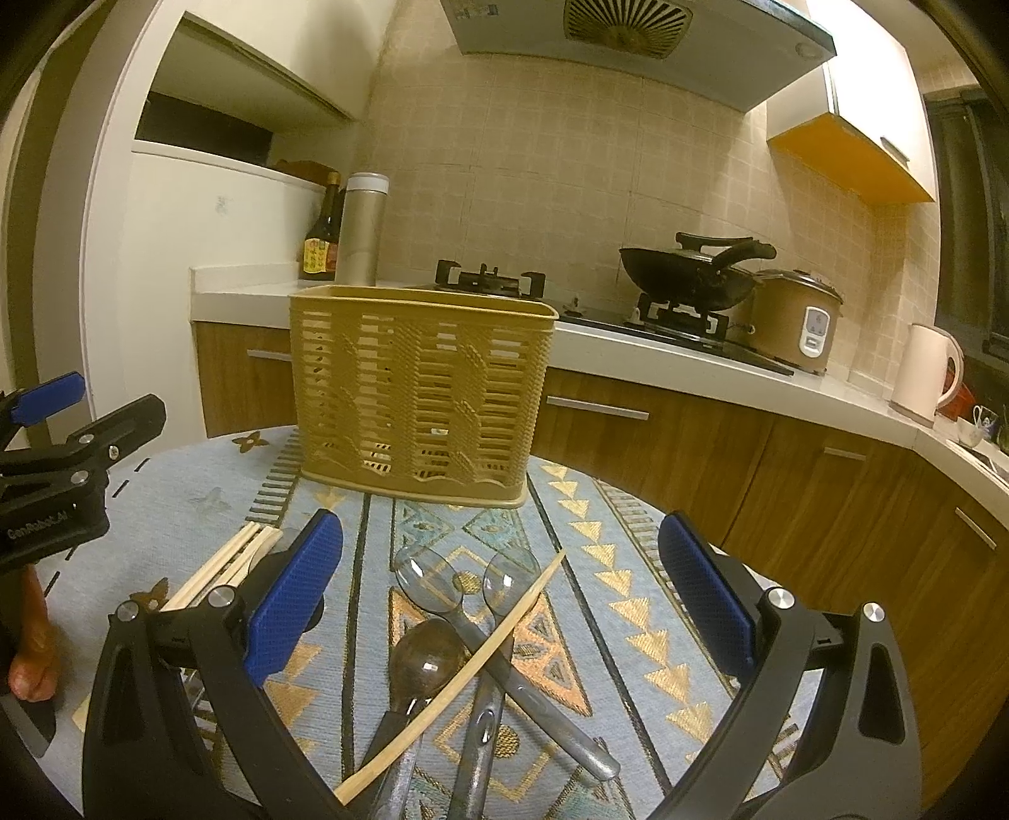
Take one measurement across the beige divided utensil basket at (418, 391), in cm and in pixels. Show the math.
True size ≈ 16.1 cm
Edge pixels: (404, 496), (425, 290)
Apparent size = √((425 − 404)² + (496 − 290)²) = 207 px
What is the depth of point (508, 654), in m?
0.169
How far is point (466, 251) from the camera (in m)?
1.006
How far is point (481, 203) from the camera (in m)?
0.957
